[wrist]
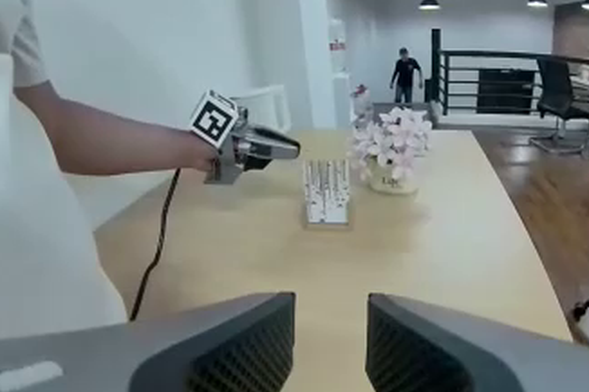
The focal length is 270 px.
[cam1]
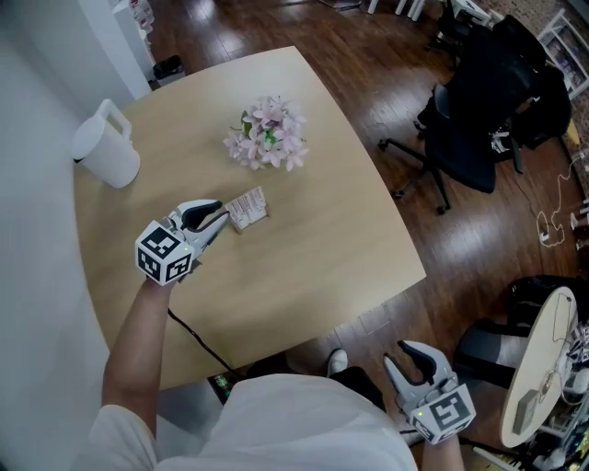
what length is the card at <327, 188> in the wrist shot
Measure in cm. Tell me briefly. 13.5 centimeters.
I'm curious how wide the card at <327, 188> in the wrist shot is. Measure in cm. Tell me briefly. Probably around 8.7 centimeters.
